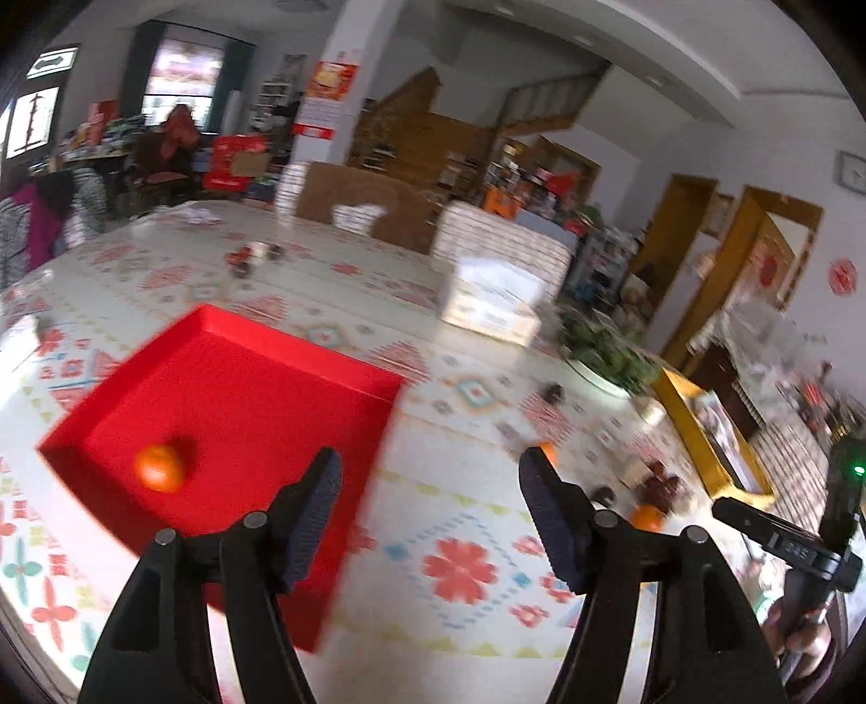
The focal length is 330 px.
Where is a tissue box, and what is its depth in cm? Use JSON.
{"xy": [473, 306], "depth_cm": 44.9}
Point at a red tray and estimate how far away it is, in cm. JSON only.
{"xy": [248, 399], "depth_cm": 24.7}
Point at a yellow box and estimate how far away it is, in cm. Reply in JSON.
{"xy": [675, 389], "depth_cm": 49.2}
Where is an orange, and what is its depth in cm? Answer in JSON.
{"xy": [157, 463], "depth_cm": 14.7}
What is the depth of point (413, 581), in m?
0.179
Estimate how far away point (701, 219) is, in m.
2.177
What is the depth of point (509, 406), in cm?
36.3
